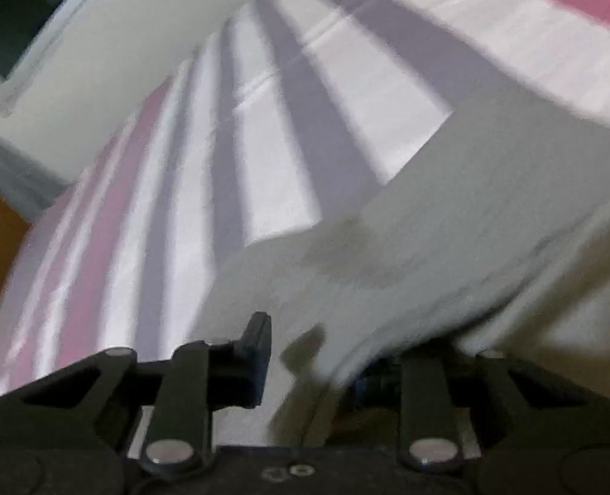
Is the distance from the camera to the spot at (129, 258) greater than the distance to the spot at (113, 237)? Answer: No
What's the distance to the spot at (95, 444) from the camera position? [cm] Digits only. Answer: 5.6
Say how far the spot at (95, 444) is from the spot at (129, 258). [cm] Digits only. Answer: 46.4
